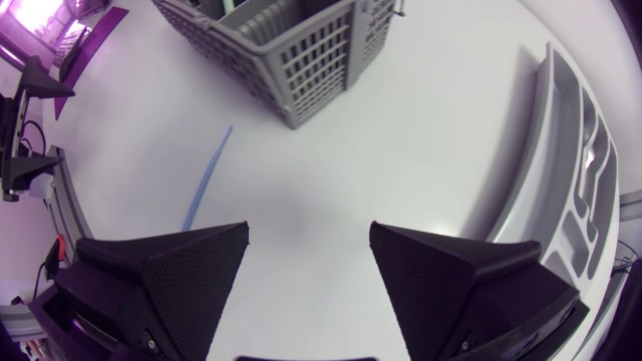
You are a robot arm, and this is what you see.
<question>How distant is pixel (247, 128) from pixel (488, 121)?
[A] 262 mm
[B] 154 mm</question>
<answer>A</answer>
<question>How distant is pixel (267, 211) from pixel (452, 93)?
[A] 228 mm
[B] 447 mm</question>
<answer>A</answer>
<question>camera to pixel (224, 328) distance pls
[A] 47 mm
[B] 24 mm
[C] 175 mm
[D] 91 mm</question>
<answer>C</answer>
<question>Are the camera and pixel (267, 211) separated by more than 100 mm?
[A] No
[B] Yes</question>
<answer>B</answer>
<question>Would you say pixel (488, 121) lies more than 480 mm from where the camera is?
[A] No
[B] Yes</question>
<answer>A</answer>
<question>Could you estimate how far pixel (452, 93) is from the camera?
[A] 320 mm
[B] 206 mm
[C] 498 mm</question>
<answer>B</answer>
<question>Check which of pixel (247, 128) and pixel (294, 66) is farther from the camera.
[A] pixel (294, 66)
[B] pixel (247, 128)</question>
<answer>B</answer>
